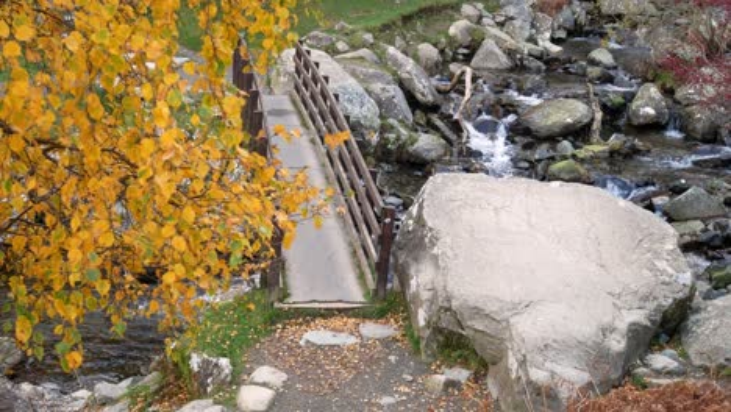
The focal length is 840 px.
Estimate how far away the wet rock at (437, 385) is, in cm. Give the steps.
Endpoints: (424, 382), (451, 382)
Real size ≈ 29.8 cm
Size in pixels = 451 - 424 = 27 px
Depth = focal length × real size / size in pixels = 840 × 29.8 / 27 = 927.1 cm
